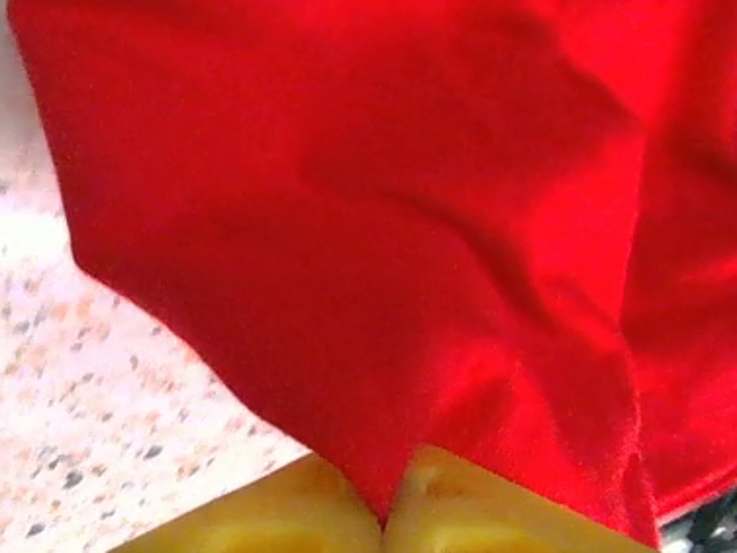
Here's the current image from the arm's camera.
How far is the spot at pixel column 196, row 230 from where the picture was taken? approximately 12.3 centimeters
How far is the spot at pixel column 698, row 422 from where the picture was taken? approximately 19.5 centimeters
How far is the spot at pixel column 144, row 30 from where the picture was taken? approximately 11.3 centimeters
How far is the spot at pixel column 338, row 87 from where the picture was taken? approximately 13.7 centimeters
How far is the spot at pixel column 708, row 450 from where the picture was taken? approximately 19.9 centimeters
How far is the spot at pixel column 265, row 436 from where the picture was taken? approximately 18.5 centimeters
